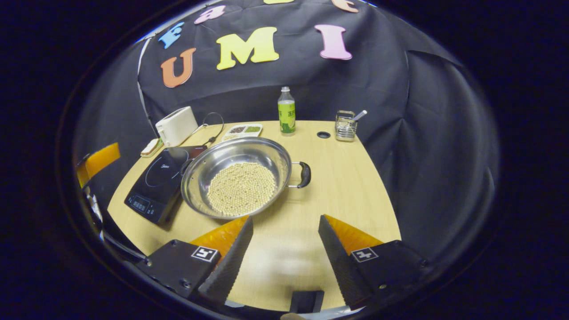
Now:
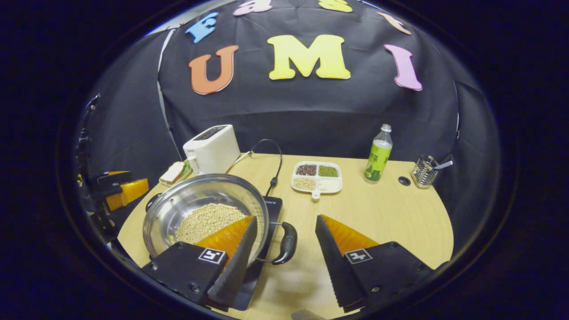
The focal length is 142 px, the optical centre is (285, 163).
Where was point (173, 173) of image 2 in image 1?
[150, 147]
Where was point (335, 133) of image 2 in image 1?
[270, 103]
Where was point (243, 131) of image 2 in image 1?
[201, 110]
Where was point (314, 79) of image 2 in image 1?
[250, 64]
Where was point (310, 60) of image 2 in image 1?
[246, 51]
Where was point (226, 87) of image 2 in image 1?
[187, 80]
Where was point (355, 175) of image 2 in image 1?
[275, 131]
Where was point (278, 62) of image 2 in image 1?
[223, 56]
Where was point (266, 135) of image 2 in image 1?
[218, 112]
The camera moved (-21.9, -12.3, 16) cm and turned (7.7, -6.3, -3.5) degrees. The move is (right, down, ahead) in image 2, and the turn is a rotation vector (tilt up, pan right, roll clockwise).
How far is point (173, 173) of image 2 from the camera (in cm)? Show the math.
Same point in image 1: (150, 147)
Lens distortion: too large to triangulate
Depth by eye ≈ 42.7 cm
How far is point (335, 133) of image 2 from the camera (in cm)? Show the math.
Same point in image 1: (270, 103)
Lens distortion: too large to triangulate
Depth by eye ≈ 62.2 cm
